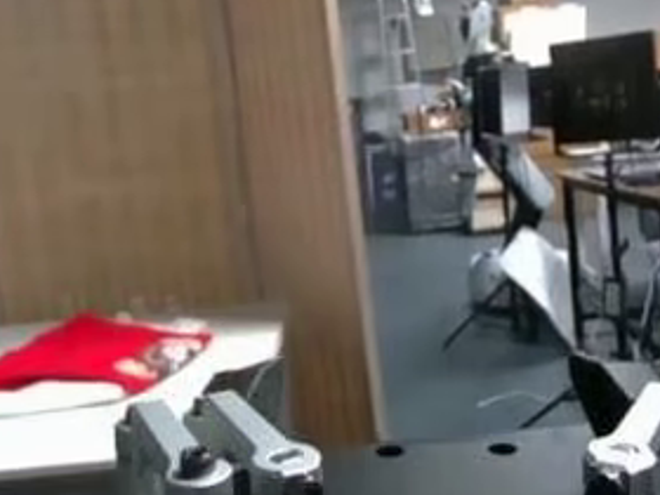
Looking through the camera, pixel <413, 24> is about 7.44 m away.
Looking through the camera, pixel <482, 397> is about 2.91 m away.
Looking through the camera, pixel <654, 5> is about 6.90 m away.
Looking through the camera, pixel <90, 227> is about 1.48 m away.
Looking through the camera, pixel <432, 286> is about 4.68 m away.
